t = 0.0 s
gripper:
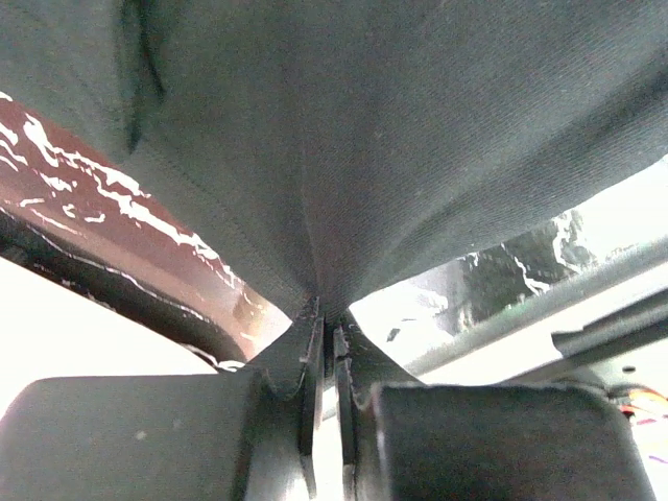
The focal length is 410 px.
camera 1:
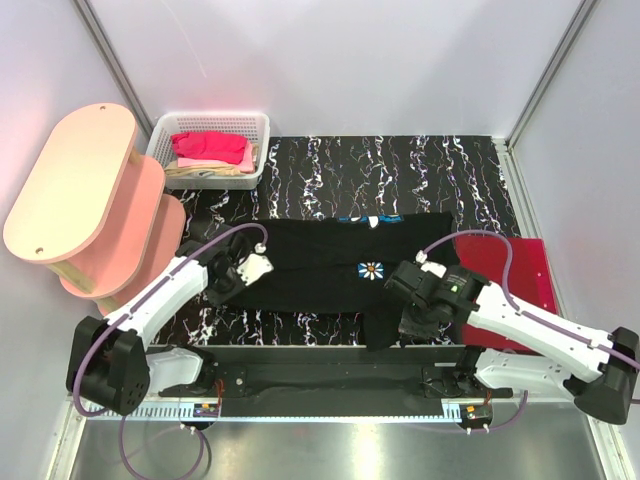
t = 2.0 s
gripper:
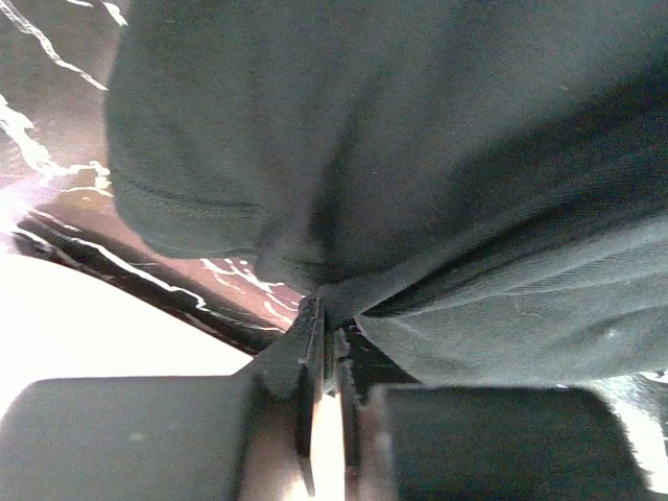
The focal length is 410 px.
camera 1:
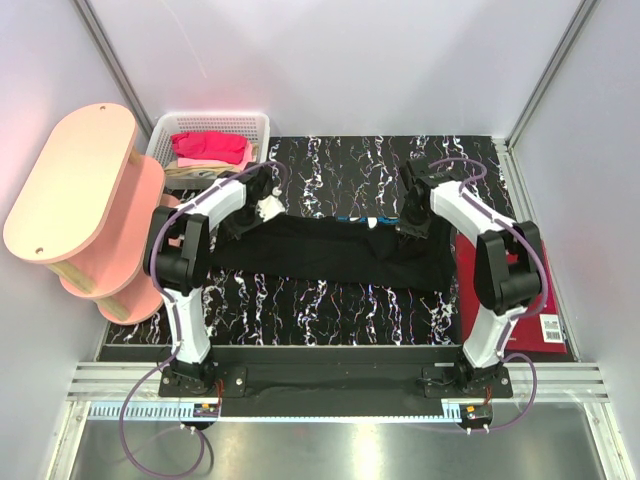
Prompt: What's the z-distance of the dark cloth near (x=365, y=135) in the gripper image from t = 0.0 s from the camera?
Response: 11.8 cm

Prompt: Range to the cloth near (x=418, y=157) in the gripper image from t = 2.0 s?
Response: 11.9 cm

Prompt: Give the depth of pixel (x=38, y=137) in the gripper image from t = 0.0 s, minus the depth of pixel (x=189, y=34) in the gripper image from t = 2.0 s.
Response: 7.3 cm

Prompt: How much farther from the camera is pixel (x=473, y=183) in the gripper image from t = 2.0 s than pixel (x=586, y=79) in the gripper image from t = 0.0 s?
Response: 2.3 cm

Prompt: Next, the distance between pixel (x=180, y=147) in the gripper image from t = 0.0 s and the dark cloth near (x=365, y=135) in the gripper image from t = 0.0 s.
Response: 6.6 cm

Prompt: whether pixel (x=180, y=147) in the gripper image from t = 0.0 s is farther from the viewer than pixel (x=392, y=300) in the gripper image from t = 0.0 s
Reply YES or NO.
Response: NO

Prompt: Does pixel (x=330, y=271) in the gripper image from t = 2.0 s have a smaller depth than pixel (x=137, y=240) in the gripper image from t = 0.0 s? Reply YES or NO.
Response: YES

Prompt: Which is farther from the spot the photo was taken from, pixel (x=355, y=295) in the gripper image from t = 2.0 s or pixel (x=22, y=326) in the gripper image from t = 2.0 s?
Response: Pixel (x=22, y=326) in the gripper image from t = 2.0 s

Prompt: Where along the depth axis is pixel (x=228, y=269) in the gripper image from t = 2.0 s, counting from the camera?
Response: 21.5 cm

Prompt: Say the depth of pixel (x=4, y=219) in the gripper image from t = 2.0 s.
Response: 24.5 cm

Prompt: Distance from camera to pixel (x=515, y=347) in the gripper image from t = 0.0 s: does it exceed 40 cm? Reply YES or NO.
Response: NO

